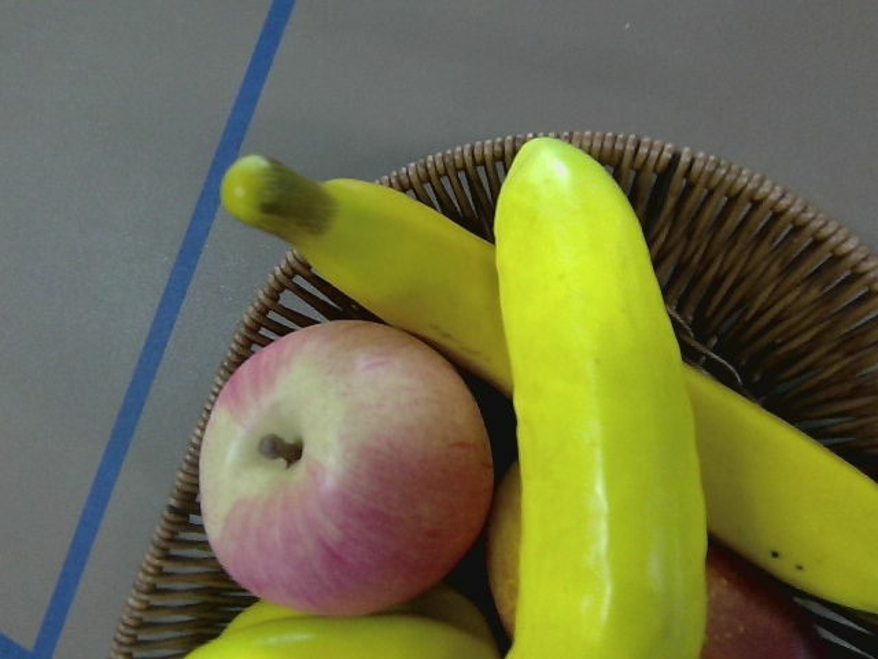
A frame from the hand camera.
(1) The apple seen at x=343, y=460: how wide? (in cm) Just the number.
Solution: 8.3
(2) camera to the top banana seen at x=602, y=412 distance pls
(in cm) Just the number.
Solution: 13.5
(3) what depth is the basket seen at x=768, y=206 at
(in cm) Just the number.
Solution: 17.6
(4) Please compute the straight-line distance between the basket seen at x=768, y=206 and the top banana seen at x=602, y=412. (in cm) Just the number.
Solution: 8.7
